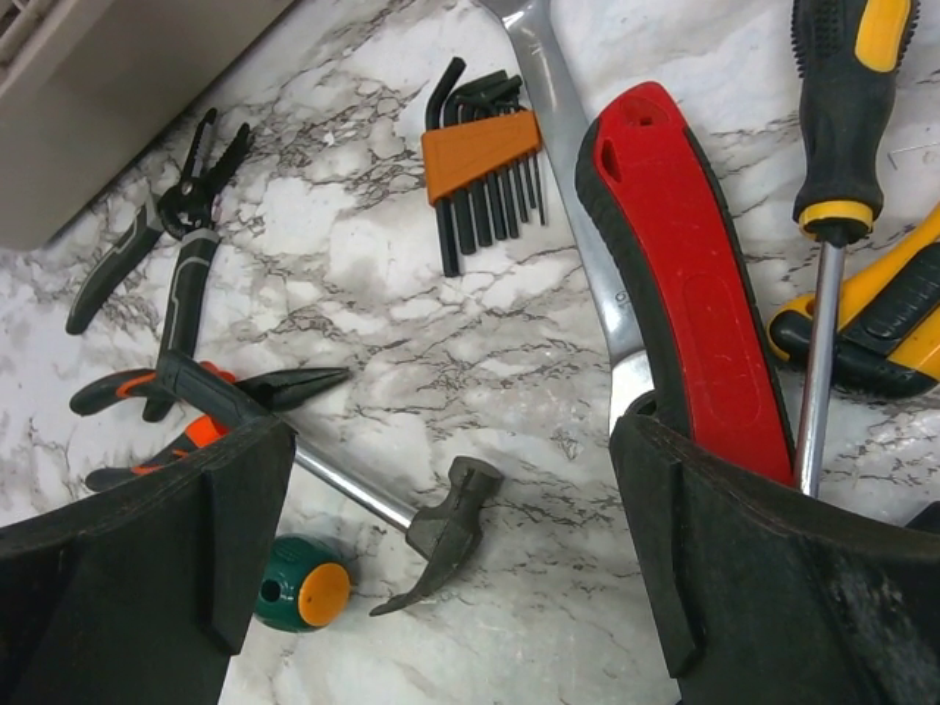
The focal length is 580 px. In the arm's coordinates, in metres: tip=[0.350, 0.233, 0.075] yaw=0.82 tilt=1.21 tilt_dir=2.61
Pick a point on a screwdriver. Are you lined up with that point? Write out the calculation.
Screwdriver: pixel (849, 43)
Where the gripper would land if lowered vertically: (539, 453)
Offset right in the picture ≈ 0.105 m
Offset up in the picture ≈ 0.098 m
Picture right, in the arm's axes = (cos(yaw), sin(yaw)) = (cos(0.82), sin(0.82)) = (0.682, 0.731)
Picture up, in the arm's axes = (-sin(yaw), cos(yaw)) = (-0.731, 0.682)
Move = offset right * picture right + offset up * picture up = 0.105 * (0.682, 0.731) + 0.098 * (-0.731, 0.682) = (0.000, 0.144) m
New position = tip + move = (0.350, 0.233) + (0.000, 0.144) = (0.350, 0.377) m
Length of the move = sqrt(0.000^2 + 0.144^2) = 0.144 m
Lined up (within 0.02 m)? 0.144 >= 0.02, so no
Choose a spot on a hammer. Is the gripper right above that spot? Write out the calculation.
Hammer: pixel (445, 532)
Where the gripper would land if lowered vertically: (539, 453)
Offset right in the picture ≈ -0.029 m
Offset up in the picture ≈ -0.026 m
Picture right, in the arm's axes = (cos(yaw), sin(yaw)) = (cos(0.82), sin(0.82)) = (0.682, 0.731)
Picture up, in the arm's axes = (-sin(yaw), cos(yaw)) = (-0.731, 0.682)
Move = offset right * picture right + offset up * picture up = -0.029 * (0.682, 0.731) + (-0.026) * (-0.731, 0.682) = (-0.001, -0.039) m
New position = tip + move = (0.350, 0.233) + (-0.001, -0.039) = (0.349, 0.194) m
Length of the move = sqrt((-0.001)^2 + (-0.039)^2) = 0.039 m
Lined up (within 0.02 m)? 0.039 >= 0.02, so no
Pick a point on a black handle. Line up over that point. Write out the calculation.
Black handle: pixel (144, 231)
Where the gripper would land if lowered vertically: (539, 453)
Offset right in the picture ≈ -0.233 m
Offset up in the picture ≈ 0.140 m
Picture right, in the arm's axes = (cos(yaw), sin(yaw)) = (cos(0.82), sin(0.82)) = (0.682, 0.731)
Picture up, in the arm's axes = (-sin(yaw), cos(yaw)) = (-0.731, 0.682)
Move = offset right * picture right + offset up * picture up = -0.233 * (0.682, 0.731) + 0.140 * (-0.731, 0.682) = (-0.261, -0.075) m
New position = tip + move = (0.350, 0.233) + (-0.261, -0.075) = (0.089, 0.158) m
Length of the move = sqrt((-0.261)^2 + (-0.075)^2) = 0.272 m
Lined up before moving (within 0.02 m)? 0.272 >= 0.02, so no
